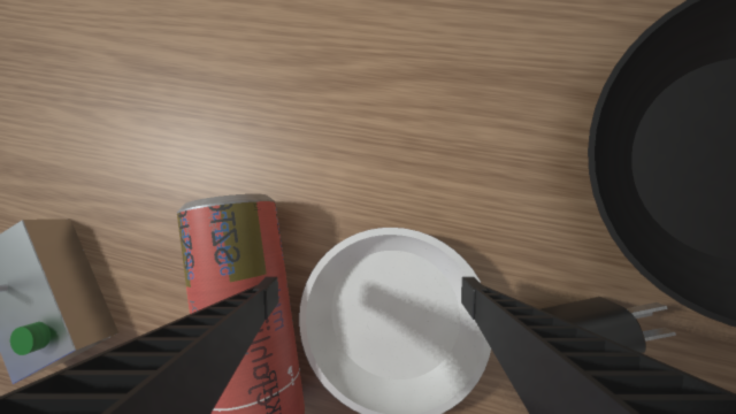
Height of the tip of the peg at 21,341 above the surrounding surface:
0.4 inches
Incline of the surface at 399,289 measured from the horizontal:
0 degrees
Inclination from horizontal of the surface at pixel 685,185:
0 degrees
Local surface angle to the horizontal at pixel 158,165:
0 degrees
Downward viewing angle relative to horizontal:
81 degrees
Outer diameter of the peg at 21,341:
0.7 inches
